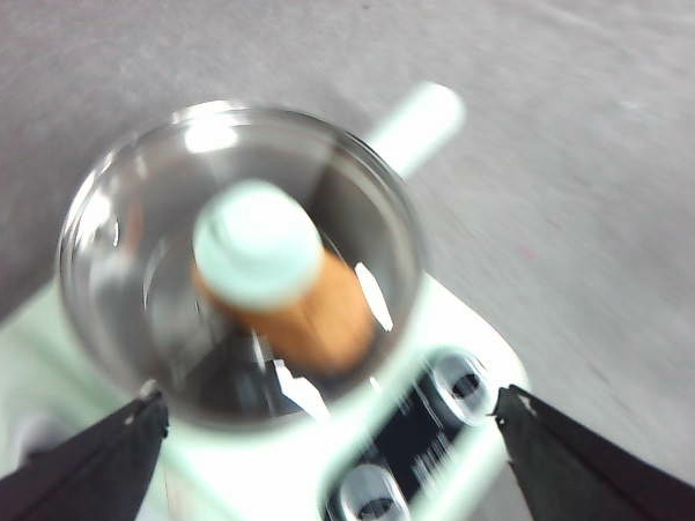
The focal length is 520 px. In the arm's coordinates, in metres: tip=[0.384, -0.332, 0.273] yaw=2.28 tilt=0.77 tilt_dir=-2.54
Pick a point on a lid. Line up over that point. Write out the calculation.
Lid: pixel (238, 260)
Going straight down, the gripper lands at: (301, 460)
Gap right in the image ~ -0.030 m
Gap up in the image ~ 0.060 m
Image right, in the arm's axes = (cos(yaw), sin(yaw)) = (cos(2.28), sin(2.28)) = (-0.651, 0.759)
Image up, in the arm's axes = (-sin(yaw), cos(yaw)) = (-0.759, -0.651)
Move = gap right * image right + gap up * image up = -0.030 * (-0.651, 0.759) + 0.060 * (-0.759, -0.651) = (-0.026, -0.062) m
Goal = tip + move = (0.384, -0.332) + (-0.026, -0.062) = (0.358, -0.394) m
Length of the move = sqrt((-0.026)**2 + (-0.062)**2) = 0.067 m
Lined up before moving (within 0.02 m)? 0.067 >= 0.02, so no
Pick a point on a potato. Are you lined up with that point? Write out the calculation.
Potato: pixel (308, 313)
Going straight down, the gripper lands at: (301, 460)
Gap right in the image ~ -0.003 m
Gap up in the image ~ 0.054 m
Image right, in the arm's axes = (cos(yaw), sin(yaw)) = (cos(2.28), sin(2.28)) = (-0.651, 0.759)
Image up, in the arm's axes = (-sin(yaw), cos(yaw)) = (-0.759, -0.651)
Move = gap right * image right + gap up * image up = -0.003 * (-0.651, 0.759) + 0.054 * (-0.759, -0.651) = (-0.039, -0.037) m
Goal = tip + move = (0.384, -0.332) + (-0.039, -0.037) = (0.345, -0.369) m
Length of the move = sqrt((-0.039)**2 + (-0.037)**2) = 0.054 m
Lined up (within 0.02 m)? 0.054 >= 0.02, so no
